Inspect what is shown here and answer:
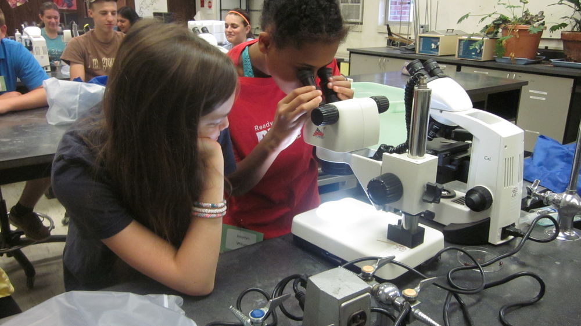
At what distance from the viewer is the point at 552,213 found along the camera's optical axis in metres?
1.04

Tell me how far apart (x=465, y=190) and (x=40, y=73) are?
7.01ft

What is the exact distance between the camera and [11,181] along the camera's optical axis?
4.35 ft

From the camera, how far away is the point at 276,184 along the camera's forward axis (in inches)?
47.1

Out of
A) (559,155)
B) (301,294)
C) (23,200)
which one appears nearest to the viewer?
(301,294)

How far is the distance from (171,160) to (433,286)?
1.69 feet

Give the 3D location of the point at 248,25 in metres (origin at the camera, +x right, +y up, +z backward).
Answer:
(-0.36, 1.18, -3.72)

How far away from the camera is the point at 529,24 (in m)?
3.30

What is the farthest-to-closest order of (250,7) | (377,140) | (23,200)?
1. (250,7)
2. (23,200)
3. (377,140)

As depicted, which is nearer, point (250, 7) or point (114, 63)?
point (114, 63)

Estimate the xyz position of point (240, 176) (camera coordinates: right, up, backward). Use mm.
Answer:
(-132, -34, -1134)

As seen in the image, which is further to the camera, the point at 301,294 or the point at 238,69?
the point at 238,69

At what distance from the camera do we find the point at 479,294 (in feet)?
2.44

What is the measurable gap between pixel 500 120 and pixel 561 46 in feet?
11.0

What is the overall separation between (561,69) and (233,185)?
9.66 feet

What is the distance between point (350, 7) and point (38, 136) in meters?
4.35

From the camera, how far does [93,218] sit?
0.74m

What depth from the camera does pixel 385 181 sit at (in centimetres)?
75

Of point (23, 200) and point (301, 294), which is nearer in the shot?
point (301, 294)

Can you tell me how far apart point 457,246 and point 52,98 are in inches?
54.0

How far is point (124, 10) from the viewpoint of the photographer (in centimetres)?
399

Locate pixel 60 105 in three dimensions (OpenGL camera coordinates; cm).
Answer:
(-81, 20, -153)

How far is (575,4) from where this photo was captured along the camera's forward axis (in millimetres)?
3262
